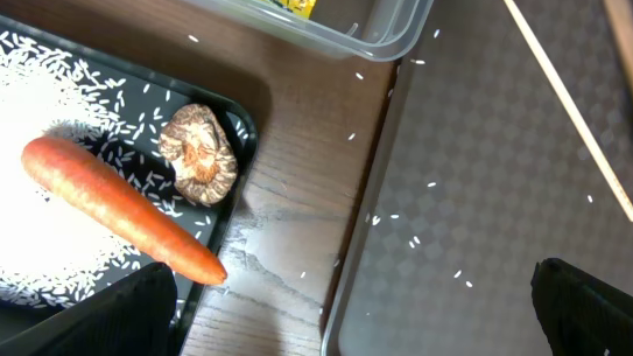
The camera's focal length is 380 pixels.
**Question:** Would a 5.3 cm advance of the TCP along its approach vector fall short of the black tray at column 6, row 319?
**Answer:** yes

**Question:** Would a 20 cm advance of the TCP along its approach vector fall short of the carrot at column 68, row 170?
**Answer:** no

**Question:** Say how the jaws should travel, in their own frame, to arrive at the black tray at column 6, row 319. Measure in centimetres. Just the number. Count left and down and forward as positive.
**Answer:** [21.9, 13.0, 9.4]

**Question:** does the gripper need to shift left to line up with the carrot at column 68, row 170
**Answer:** yes

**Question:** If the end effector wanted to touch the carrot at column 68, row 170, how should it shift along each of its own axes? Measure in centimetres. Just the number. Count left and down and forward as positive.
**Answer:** [15.8, 3.1, 10.9]

